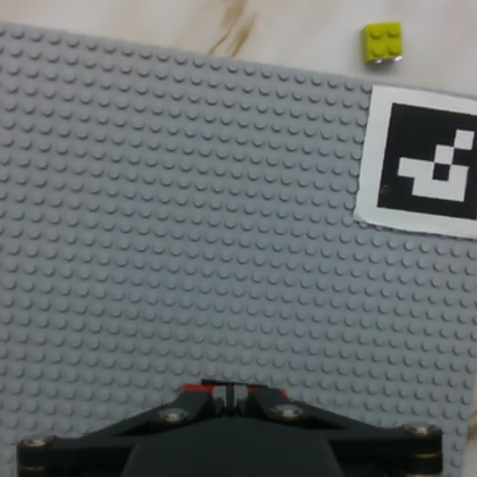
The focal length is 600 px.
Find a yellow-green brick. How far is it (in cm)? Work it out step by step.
Location: (379, 33)
Opposite edges: (363, 44), (401, 40)
Apparent span = √((401 - 363)² + (44 - 40)²) = 38 px
Real span ≈ 1.8 cm
Distance = focal length × real span / apparent span = 600 × 1.8 / 38 = 28.4 cm
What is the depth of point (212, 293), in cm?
28.1
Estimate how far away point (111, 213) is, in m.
0.273
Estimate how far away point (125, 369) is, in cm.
27.8
